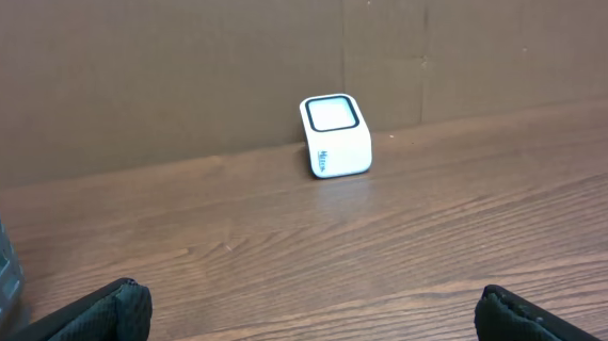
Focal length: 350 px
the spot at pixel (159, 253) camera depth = 40 centimetres
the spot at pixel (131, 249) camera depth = 41 centimetres
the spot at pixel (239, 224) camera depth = 43 centimetres
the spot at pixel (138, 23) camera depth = 54 centimetres
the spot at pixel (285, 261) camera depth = 36 centimetres
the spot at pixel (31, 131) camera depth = 59 centimetres
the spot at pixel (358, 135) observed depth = 49 centimetres
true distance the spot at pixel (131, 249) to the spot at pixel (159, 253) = 4 centimetres
